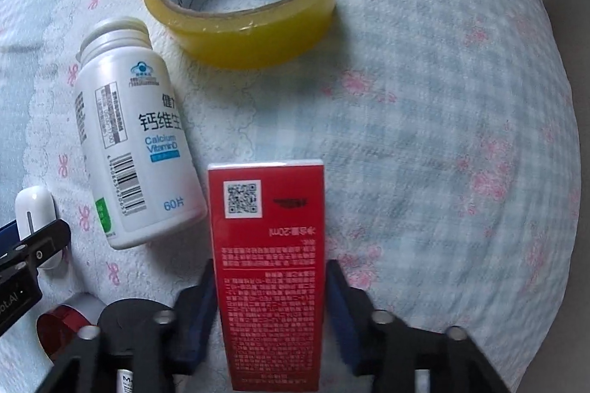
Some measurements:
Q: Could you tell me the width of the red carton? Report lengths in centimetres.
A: The physical width of the red carton comes out to 3.8 cm.
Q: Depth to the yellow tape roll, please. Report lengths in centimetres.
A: From where the picture was taken, the yellow tape roll is about 8.8 cm away.
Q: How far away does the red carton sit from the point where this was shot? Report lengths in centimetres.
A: The z-distance from the camera to the red carton is 8.4 cm.
